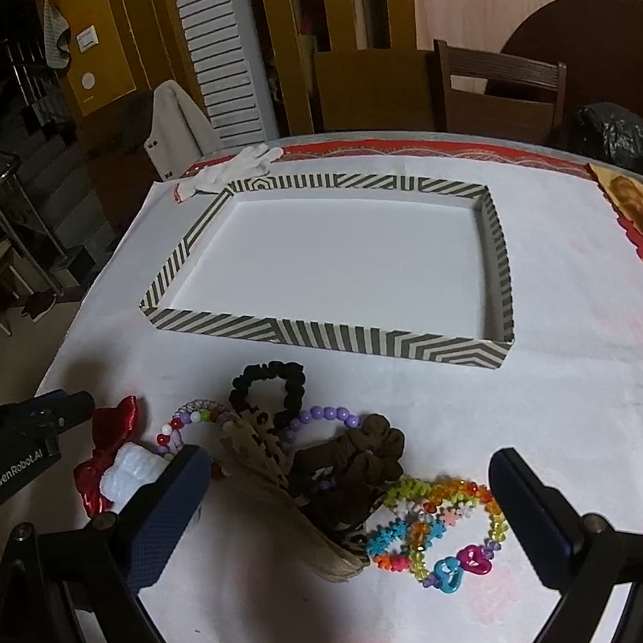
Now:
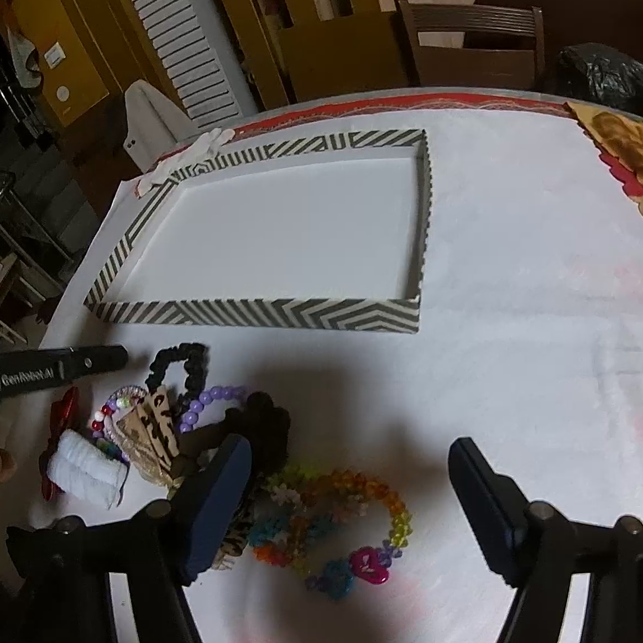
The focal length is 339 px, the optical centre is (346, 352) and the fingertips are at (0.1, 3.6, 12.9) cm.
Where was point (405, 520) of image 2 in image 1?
[501, 519]
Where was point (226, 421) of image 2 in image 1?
[337, 441]
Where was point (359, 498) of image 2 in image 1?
[467, 504]
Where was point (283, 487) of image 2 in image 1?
[402, 500]
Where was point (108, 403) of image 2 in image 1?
[178, 417]
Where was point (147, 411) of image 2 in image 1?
[255, 429]
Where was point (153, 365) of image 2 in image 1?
[236, 380]
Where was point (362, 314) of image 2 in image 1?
[463, 351]
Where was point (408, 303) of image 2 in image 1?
[504, 345]
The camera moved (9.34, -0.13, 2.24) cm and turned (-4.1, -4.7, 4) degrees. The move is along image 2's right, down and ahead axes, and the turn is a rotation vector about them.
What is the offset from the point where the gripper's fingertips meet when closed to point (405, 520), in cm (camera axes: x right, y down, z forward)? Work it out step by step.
Match in image 1: (501, 519)
Lens distortion: too large to triangulate
Estimated depth: about 16.5 cm
Right of the camera: about 3.2 cm
Down from the camera: about 9.1 cm
From the fingertips = (right, down, depth) - fingertips = (3.2, 9.1, 16.5) - (0.1, 3.6, 12.9) = (3.1, 5.5, 3.6) cm
Between the fingers? no
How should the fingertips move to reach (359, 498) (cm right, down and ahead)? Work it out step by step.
Match in image 1: (467, 504)
Lens distortion: too large to triangulate
Estimated depth: about 17.0 cm
Right of the camera: about 0.7 cm
Down from the camera: about 7.9 cm
From the fingertips = (right, down, depth) - fingertips = (0.7, 7.9, 17.0) - (0.1, 3.6, 12.9) = (0.6, 4.3, 4.1) cm
Between the fingers? no
